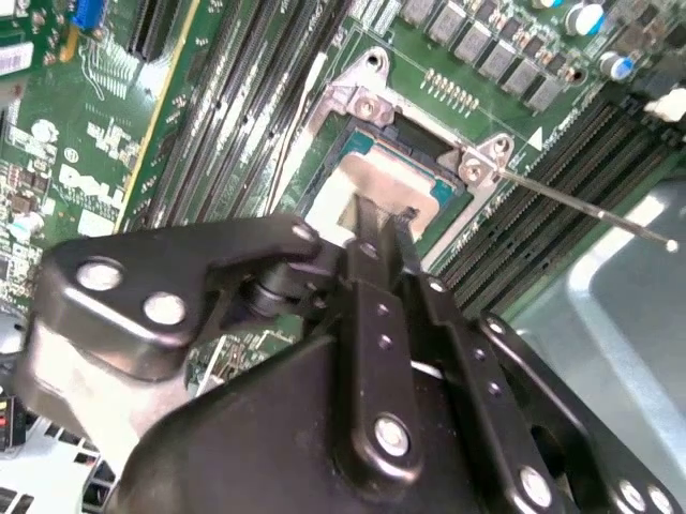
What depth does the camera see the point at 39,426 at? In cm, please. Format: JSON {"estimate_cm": 23.6}
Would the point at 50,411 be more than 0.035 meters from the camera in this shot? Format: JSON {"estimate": true}
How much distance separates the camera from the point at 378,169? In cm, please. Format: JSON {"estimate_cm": 15.5}
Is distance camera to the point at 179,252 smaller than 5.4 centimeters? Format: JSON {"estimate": false}
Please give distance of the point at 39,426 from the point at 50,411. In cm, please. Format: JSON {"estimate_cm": 22.3}
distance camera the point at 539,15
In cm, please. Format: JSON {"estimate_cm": 13.3}
